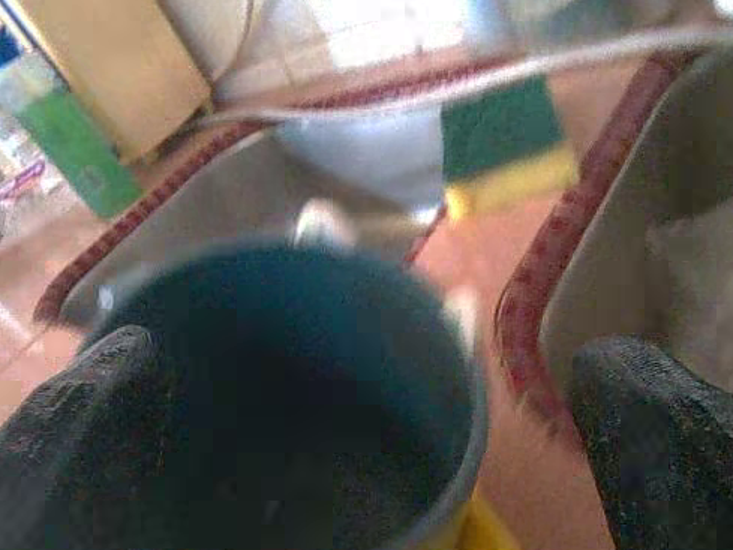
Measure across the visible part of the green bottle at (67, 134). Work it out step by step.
Actual size ~ 5.5 cm
Opposite edges: (45, 152), (89, 118)
Size in pixels = sqrt((89 - 45)**2 + (152 - 118)**2) = 56 px
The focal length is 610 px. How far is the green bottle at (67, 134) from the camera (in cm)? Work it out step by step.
Distance from the camera = focal length * actual size / size in pixels = 610 * 5.5 / 56 = 59.9 cm
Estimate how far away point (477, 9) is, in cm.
44.3
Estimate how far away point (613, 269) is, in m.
0.312
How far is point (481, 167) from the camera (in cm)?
31.6
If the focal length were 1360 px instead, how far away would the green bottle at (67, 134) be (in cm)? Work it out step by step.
Distance from the camera = focal length * actual size / size in pixels = 1360 * 5.5 / 56 = 133.6 cm
